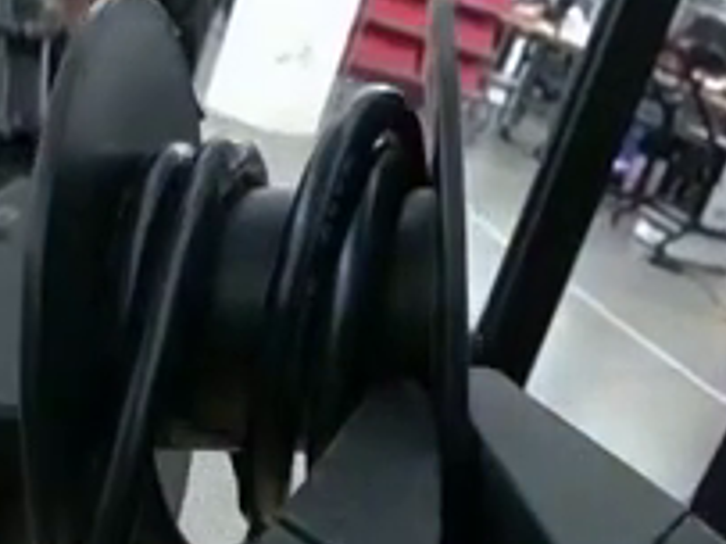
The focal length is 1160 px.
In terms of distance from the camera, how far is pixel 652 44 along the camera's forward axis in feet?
2.287

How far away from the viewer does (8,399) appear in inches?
8.88

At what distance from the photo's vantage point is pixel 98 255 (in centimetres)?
12.5

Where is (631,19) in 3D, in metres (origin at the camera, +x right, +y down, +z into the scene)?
(0.159, -0.151, 0.689)

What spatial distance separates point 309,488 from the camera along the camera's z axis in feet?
0.258

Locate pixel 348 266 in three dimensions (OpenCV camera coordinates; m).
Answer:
(-0.002, -0.001, 0.117)

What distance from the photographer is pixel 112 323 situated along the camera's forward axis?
0.124m

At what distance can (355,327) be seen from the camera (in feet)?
0.382

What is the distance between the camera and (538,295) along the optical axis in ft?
2.414

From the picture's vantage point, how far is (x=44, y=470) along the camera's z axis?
4.53 inches

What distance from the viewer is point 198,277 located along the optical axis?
0.123 metres

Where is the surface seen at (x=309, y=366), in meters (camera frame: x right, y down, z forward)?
(-0.005, 0.009, 0.117)
